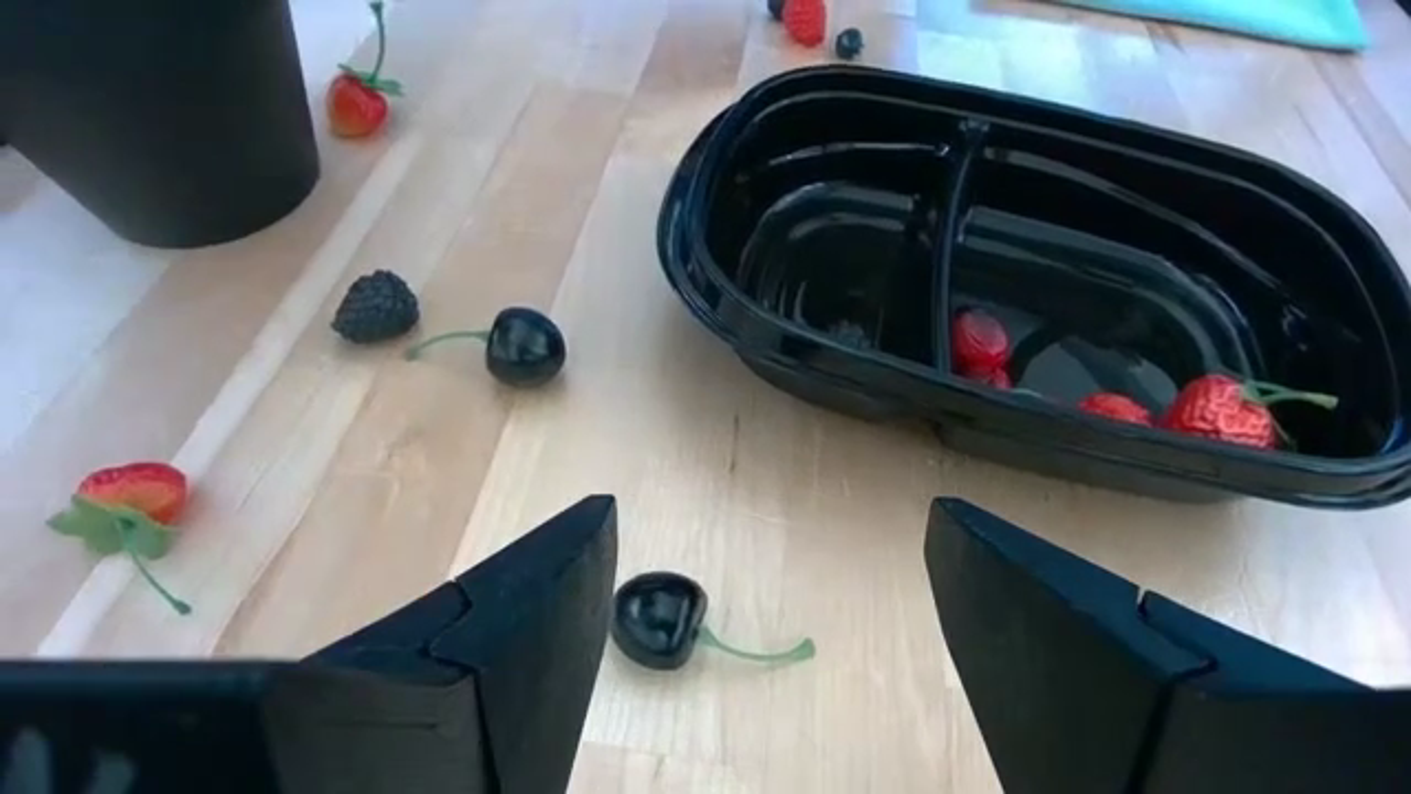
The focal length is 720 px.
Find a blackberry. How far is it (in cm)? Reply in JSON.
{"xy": [378, 307], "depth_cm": 23.4}
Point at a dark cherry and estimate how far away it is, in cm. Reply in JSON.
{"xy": [658, 618], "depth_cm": 17.9}
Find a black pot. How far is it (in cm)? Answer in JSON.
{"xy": [153, 111], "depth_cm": 21.6}
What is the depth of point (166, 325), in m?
0.241
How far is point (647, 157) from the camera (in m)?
0.314
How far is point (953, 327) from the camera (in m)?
0.239
